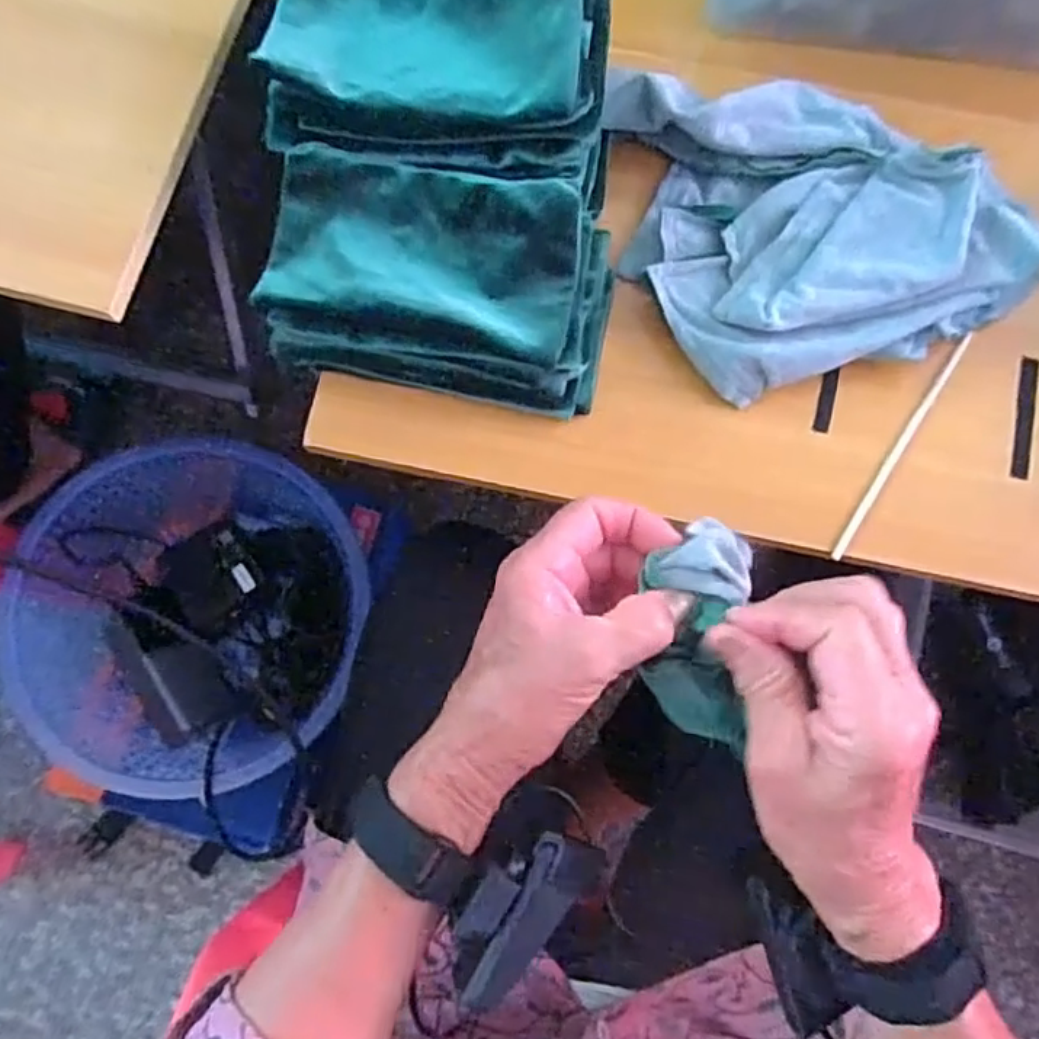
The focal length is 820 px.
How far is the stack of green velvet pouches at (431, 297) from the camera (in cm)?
43.7
